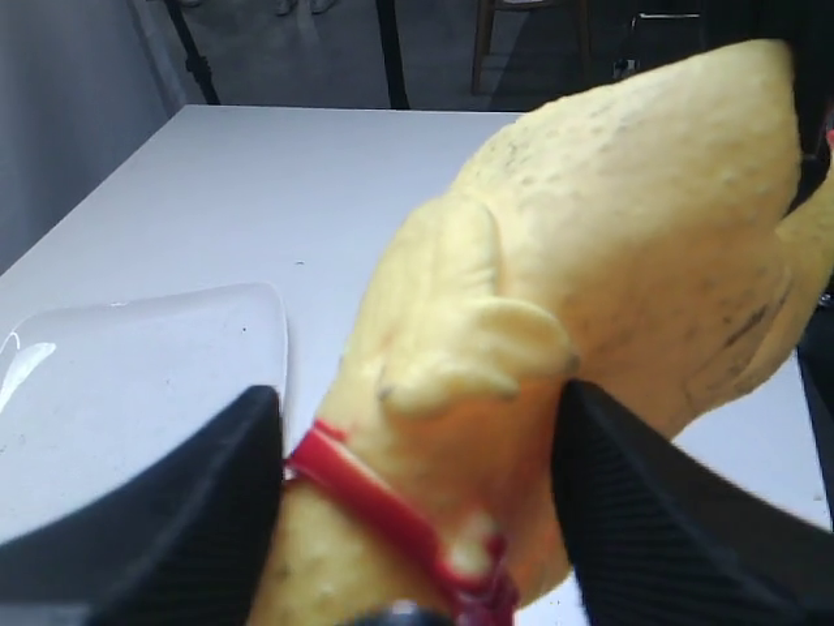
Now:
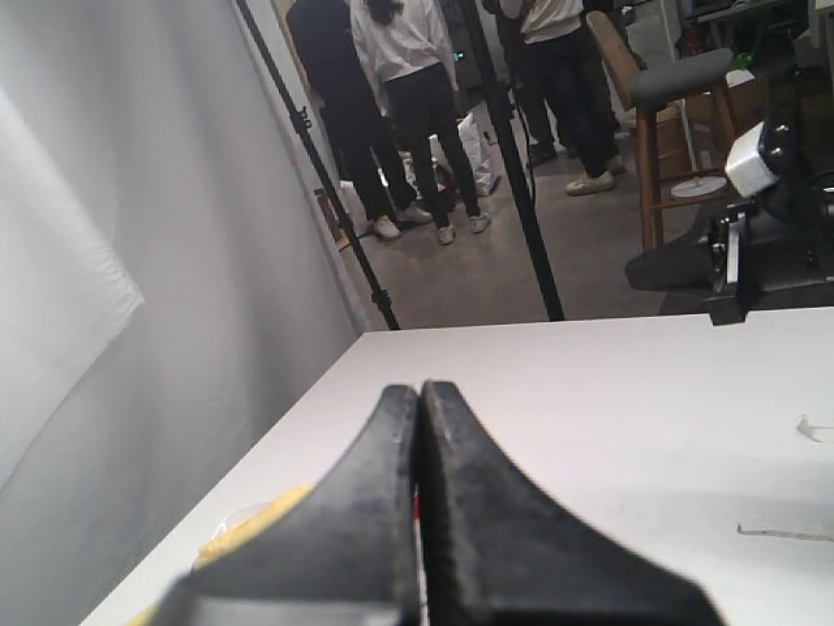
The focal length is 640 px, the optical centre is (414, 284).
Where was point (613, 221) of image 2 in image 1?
[442, 20]
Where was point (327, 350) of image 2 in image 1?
[129, 125]
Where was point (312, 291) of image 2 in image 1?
[105, 43]
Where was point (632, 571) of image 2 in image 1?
on the gripper
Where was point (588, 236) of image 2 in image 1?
[416, 34]
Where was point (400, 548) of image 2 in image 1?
on the gripper
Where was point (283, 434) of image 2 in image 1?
[81, 225]
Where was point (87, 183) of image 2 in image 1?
out of view
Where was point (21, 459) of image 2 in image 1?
out of view
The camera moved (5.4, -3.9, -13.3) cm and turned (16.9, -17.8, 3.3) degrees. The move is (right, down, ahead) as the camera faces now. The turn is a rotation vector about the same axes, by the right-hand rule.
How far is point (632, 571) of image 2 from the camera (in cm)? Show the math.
Match in image 1: it moves with the camera, so can't triangulate
Depth by eye: about 5.9 cm
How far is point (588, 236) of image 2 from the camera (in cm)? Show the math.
Match in image 1: (416, 34)
Lens distortion: small
Corrected for the turn = (416, 34) rotated by (-16.9, 17.8, -3.3) degrees = (607, 224)
Shift in x = 607 - 588 = 19 px
Pixels from centre = 607 - 414 = 193 px
Depth = (focal length * move right - pixels from centre * move ahead) / shift = (640 * 5.4 - 193 * (-13.3)) / 19 = (3456 - (-2566.9)) / 19 = 6022.9 / 19 = 317.0 cm
